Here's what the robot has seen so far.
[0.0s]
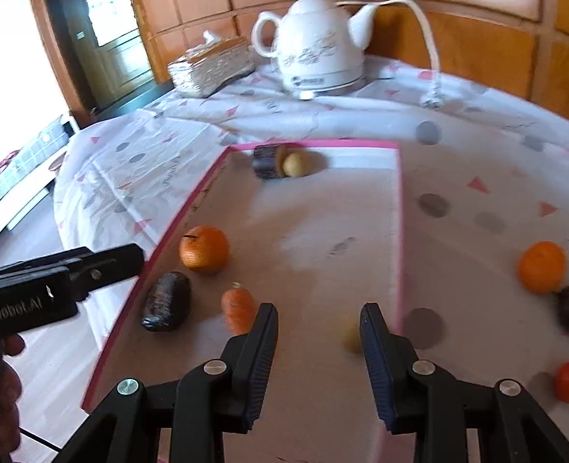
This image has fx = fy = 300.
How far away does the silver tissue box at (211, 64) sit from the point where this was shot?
56.1cm

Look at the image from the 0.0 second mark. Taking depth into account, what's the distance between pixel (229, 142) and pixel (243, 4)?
53.8cm

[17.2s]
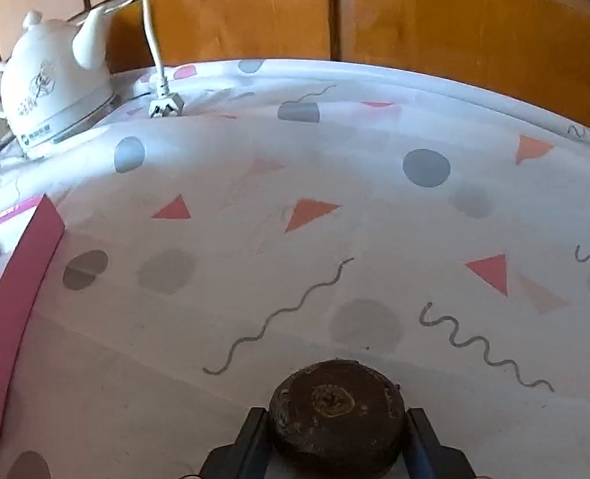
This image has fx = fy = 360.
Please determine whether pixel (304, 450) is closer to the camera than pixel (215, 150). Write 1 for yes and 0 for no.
1

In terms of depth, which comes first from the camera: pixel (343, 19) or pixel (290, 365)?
pixel (290, 365)

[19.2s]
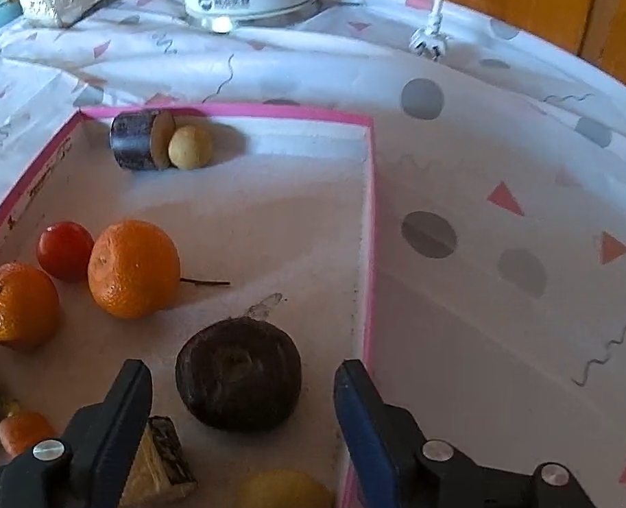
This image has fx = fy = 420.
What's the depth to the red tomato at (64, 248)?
17.0cm

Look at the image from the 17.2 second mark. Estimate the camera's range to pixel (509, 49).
25.9cm

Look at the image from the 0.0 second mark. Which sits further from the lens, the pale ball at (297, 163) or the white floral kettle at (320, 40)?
the white floral kettle

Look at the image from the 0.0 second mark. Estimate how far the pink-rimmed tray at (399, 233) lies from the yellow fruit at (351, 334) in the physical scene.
7.5cm

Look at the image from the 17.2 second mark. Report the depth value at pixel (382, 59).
32.7cm

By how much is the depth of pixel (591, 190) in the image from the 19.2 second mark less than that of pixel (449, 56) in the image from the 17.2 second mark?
4.7cm

